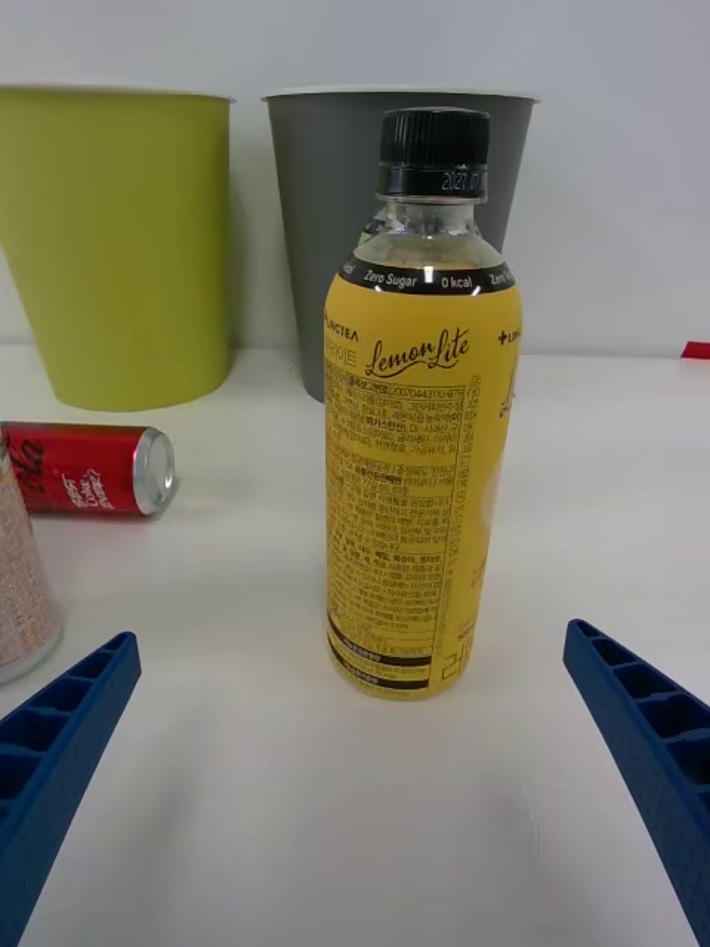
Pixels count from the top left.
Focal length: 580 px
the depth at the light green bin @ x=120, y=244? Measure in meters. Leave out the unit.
0.418

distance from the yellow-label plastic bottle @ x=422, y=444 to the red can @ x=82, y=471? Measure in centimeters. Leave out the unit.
23.0

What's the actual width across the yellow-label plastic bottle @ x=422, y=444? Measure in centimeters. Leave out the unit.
5.9

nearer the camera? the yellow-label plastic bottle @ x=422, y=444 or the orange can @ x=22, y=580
yellow-label plastic bottle

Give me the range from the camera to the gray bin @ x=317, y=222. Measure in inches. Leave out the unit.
16.5

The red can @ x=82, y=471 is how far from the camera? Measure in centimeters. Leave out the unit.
32.7

